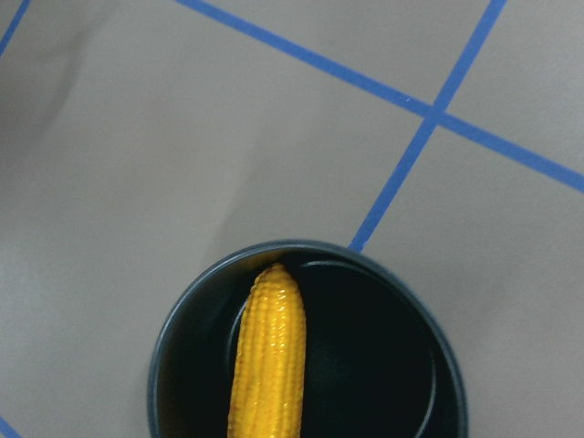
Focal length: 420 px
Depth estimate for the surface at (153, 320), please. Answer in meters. 0.344 m
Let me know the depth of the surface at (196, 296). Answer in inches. 10.6 in
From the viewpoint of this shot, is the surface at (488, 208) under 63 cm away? yes
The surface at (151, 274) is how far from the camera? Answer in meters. 0.348 m
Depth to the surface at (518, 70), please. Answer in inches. 11.5 in
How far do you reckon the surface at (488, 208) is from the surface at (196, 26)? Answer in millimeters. 279 mm
